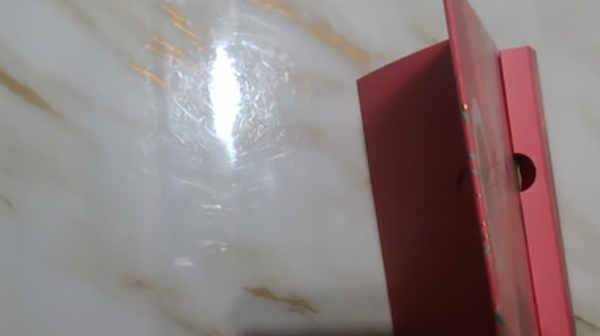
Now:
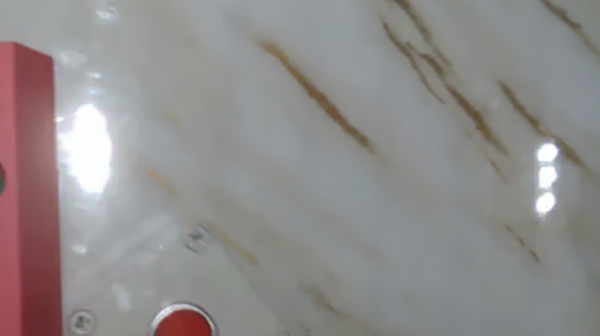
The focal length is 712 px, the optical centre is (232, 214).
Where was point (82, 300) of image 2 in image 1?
[584, 272]
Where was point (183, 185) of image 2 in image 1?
out of view
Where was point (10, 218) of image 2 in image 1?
[542, 207]
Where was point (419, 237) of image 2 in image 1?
out of view
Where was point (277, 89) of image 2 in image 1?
out of view
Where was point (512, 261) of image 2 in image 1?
out of view
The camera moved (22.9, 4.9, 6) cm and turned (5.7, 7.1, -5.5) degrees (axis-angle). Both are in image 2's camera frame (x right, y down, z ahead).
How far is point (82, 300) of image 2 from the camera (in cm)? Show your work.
Match in image 1: (584, 272)
Lens distortion: small
With the camera's turn undone = (584, 272) rotated by (-5.7, -7.1, 5.5) degrees = (474, 368)
Parallax in x = 474 - 82 = 392 px
Pixels from centre = 474 - 232 = 242 px
Depth = (focal length · move right - pixels from centre · move ahead) / parallax = (712 · 22.9 - 242 · 6) / 392 = (16304.8 - 1452) / 392 = 14852.8 / 392 = 37.9 cm
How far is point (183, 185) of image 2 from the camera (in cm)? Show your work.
Match in image 1: out of view, so can't triangulate
Depth by eye ≈ 39.3 cm
